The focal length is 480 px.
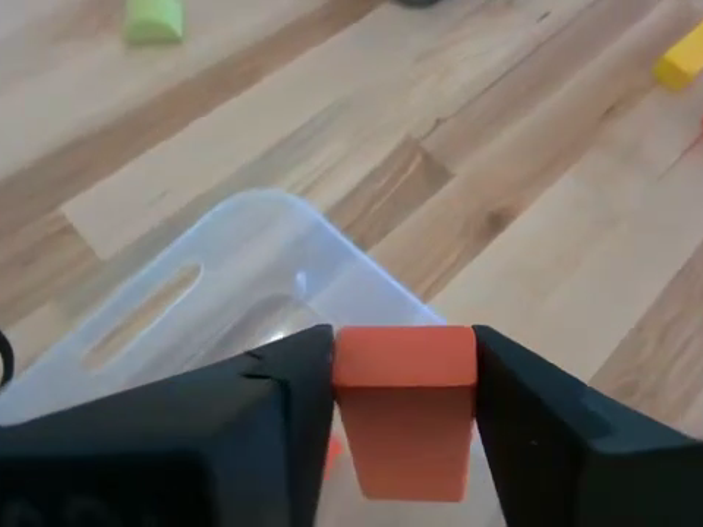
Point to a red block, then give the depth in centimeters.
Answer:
[404,395], 9.3 centimeters

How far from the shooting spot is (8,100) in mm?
278

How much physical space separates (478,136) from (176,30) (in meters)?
0.204

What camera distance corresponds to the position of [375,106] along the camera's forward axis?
29.9 cm

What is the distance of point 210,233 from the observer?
0.843 feet

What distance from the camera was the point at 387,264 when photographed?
10.21 inches

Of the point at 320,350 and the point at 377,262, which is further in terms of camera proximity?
the point at 377,262

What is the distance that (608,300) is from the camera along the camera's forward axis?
262mm

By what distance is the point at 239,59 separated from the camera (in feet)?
0.999

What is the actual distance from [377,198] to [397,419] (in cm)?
18.9

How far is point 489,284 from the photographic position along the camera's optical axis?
259 mm

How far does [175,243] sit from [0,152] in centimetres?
11.6

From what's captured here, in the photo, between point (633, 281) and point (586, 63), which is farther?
point (586, 63)

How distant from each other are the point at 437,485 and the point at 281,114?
0.236 meters

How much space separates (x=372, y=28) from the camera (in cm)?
32.5

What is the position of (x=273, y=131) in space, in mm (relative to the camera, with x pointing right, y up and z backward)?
(-47, 80, -286)

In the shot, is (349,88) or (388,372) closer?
(388,372)

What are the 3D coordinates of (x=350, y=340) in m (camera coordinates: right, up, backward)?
(0.000, -0.016, -0.097)
